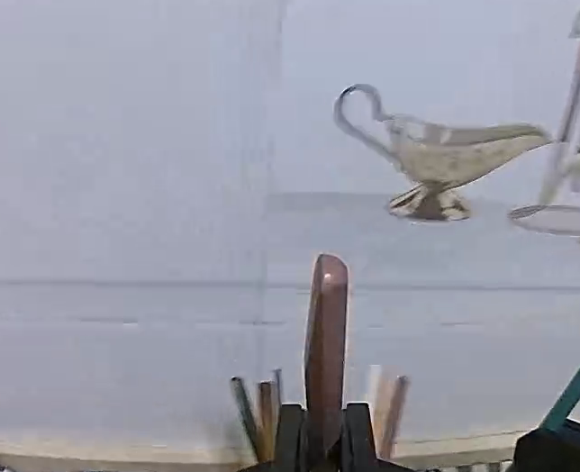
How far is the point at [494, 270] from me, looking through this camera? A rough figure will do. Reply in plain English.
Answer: The camera is separated from the point at [494, 270] by 348 millimeters.
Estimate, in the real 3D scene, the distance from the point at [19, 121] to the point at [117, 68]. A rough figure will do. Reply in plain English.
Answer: Measured in 3D, the distance from the point at [19, 121] to the point at [117, 68] is 63 millimeters.
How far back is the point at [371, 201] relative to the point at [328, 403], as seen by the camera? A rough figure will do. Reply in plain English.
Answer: Relative to the camera, the point at [371, 201] is deeper than the point at [328, 403] by 202 millimeters.
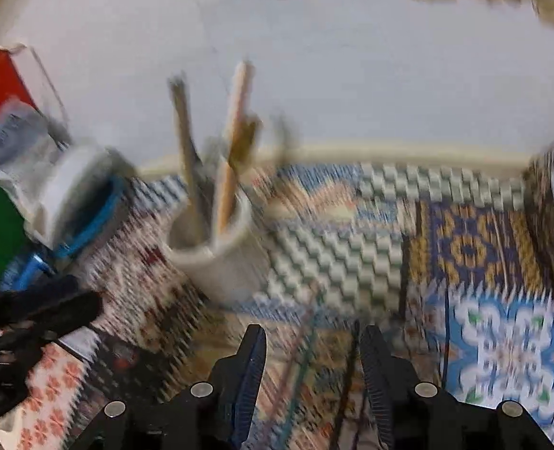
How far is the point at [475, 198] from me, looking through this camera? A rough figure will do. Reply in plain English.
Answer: The camera is separated from the point at [475, 198] by 303 millimeters.
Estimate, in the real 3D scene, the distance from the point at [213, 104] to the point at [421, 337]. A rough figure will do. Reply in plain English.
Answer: Measured in 3D, the distance from the point at [213, 104] to the point at [421, 337] is 361 millimeters.
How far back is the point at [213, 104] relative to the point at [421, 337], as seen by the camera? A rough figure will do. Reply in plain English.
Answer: Relative to the camera, the point at [213, 104] is deeper than the point at [421, 337] by 144 millimeters.
